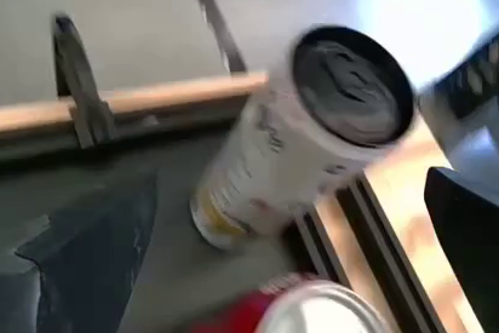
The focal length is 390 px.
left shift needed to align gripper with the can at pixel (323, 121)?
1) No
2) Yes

1) No

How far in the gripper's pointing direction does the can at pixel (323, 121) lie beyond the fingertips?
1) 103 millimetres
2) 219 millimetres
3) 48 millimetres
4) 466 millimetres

3) 48 millimetres

